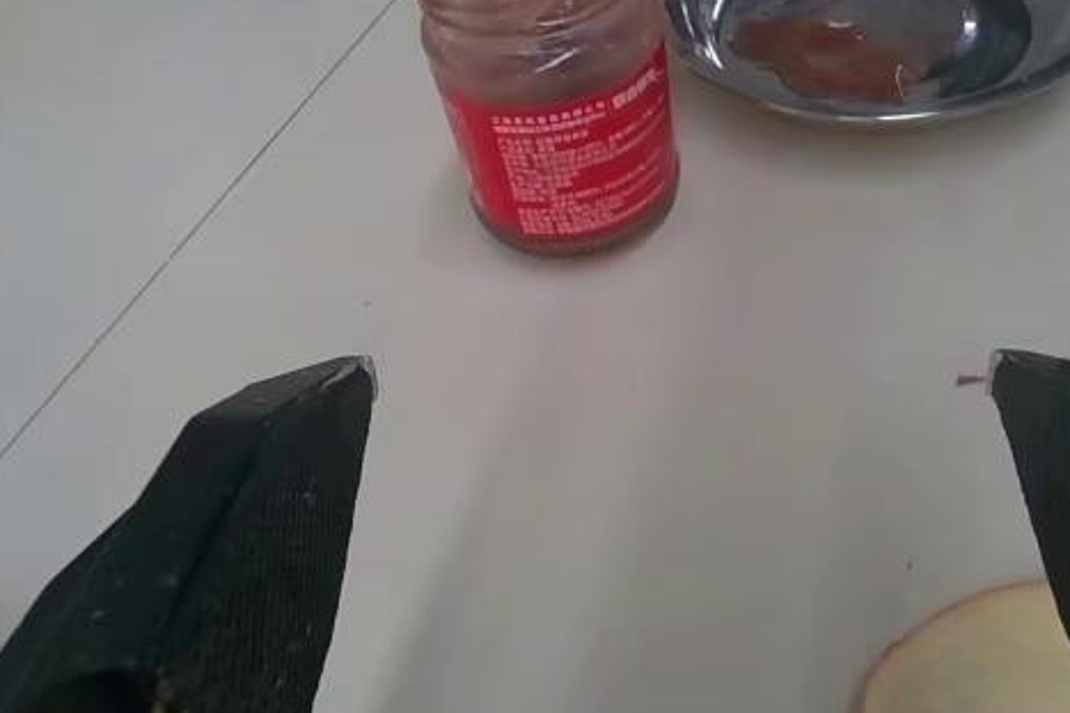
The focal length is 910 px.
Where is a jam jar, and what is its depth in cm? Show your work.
Position in the image: (546, 63)
Edge pixels: (437, 81), (664, 50)
Size in the image = sqrt((664 - 437)**2 + (81 - 50)**2) = 229 px
True size ~ 5.3 cm
Distance from the camera = focal length * true size / size in the image = 910 * 5.3 / 229 = 21.1 cm
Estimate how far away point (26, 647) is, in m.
0.058
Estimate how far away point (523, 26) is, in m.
0.190
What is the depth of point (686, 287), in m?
0.232
